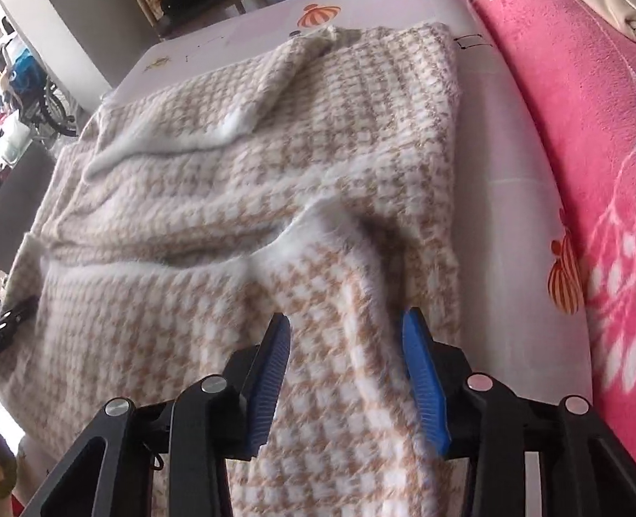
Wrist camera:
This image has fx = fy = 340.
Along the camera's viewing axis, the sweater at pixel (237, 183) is 202 mm out.
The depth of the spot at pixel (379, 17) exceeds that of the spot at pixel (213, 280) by 111 mm.
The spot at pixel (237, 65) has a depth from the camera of 260 mm.
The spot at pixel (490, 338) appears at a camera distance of 130 mm.
